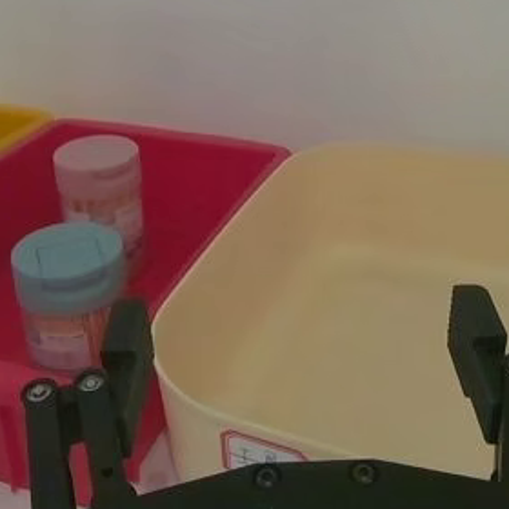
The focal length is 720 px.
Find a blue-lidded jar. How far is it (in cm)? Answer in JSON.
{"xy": [68, 266], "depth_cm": 30.6}
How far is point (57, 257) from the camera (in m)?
0.311
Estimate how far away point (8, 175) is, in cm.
44.4
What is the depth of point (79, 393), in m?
0.145
